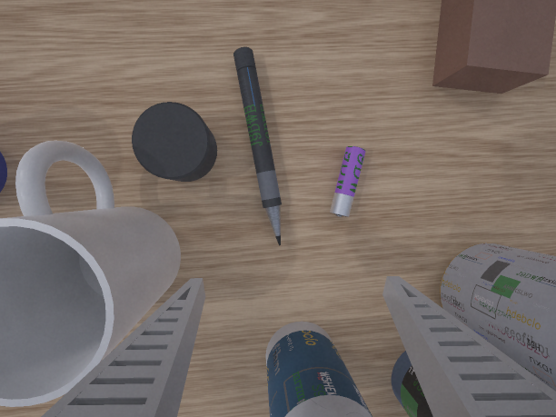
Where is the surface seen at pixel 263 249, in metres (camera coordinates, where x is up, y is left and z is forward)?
(-0.032, 0.011, 0.217)

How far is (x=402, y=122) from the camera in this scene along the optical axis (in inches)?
8.72

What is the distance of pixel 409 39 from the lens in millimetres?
219

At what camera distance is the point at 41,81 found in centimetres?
19.8

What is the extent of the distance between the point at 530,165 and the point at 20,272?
0.353 meters

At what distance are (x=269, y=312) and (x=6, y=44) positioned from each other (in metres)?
0.265

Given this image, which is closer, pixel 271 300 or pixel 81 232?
pixel 81 232

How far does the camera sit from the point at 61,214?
127mm

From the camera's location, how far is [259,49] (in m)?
0.210

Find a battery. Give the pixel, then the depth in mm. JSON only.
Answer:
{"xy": [347, 181], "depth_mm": 206}

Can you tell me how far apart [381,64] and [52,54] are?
235 mm

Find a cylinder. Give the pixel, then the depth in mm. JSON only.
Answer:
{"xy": [173, 143], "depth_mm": 171}

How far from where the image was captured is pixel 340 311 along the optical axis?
8.83 inches

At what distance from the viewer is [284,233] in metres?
0.218

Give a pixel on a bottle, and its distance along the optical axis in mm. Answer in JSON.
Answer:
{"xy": [316, 398], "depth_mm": 139}

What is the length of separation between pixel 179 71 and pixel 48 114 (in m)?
0.096

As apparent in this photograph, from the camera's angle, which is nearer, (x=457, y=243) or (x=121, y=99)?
(x=121, y=99)

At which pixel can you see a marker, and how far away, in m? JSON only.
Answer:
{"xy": [259, 136], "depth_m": 0.199}

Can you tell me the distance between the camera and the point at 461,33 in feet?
0.639

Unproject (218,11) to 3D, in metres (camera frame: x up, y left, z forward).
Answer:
(0.140, 0.043, 0.206)

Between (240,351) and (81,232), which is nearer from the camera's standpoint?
(81,232)

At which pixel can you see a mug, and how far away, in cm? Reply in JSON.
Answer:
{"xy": [46, 290], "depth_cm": 16.7}

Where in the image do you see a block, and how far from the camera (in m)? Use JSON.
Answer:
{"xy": [495, 26], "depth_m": 0.187}
